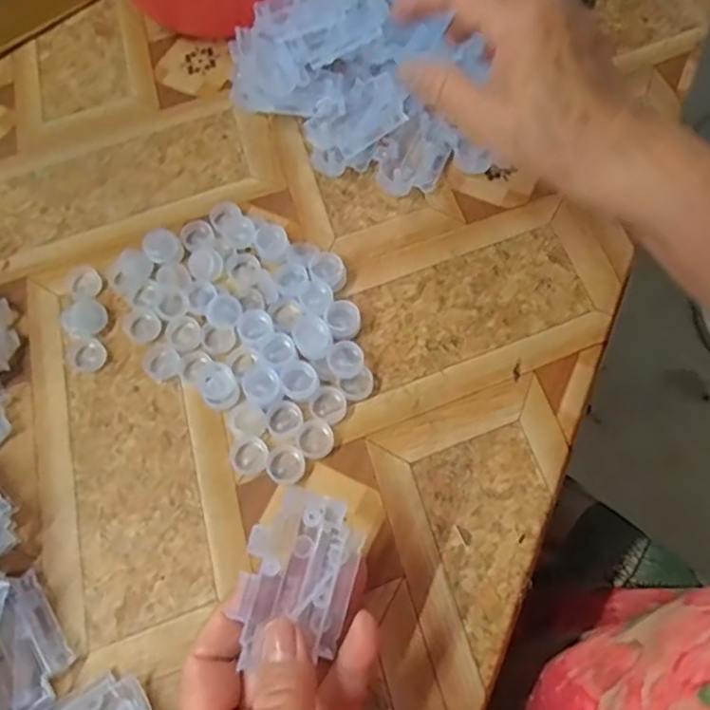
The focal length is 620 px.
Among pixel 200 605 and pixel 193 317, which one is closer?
pixel 200 605

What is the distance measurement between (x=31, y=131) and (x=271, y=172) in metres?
0.182

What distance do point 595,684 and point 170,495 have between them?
23.3 cm

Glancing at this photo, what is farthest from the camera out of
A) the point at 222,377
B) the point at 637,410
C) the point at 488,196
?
the point at 637,410

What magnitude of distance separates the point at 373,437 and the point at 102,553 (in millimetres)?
152

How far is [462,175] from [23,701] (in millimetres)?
378

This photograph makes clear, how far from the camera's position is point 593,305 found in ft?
1.198

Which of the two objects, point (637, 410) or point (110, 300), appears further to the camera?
point (637, 410)

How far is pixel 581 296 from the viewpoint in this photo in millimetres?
368

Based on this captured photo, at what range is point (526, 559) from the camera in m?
0.304

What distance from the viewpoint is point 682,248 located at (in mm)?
300

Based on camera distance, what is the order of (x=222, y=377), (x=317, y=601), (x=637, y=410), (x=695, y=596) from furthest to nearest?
1. (x=637, y=410)
2. (x=222, y=377)
3. (x=695, y=596)
4. (x=317, y=601)

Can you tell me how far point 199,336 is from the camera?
369mm

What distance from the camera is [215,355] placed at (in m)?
0.362

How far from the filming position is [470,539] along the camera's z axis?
0.310 m

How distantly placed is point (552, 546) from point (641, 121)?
1.008 feet

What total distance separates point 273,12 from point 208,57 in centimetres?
7.6

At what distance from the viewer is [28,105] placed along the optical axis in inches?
18.01

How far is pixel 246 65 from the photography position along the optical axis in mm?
421

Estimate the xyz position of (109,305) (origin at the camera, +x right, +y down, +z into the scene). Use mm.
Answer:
(-151, -31, 378)

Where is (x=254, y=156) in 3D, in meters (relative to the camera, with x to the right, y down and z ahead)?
(-0.070, -0.139, 0.429)

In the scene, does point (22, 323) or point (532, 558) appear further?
point (22, 323)

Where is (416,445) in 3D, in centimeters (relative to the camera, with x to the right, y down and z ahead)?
(3.3, 4.9, 33.3)
